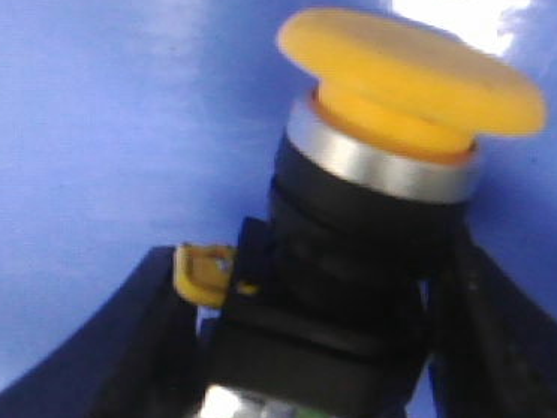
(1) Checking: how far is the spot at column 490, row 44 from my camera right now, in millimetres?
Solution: Looks like 126 millimetres.
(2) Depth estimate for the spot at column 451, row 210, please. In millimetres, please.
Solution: I'd estimate 112 millimetres.
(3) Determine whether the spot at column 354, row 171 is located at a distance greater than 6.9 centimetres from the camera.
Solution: yes
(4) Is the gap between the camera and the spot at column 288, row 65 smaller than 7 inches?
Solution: yes
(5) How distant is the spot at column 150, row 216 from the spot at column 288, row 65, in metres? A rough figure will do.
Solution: Estimated: 0.04 metres.
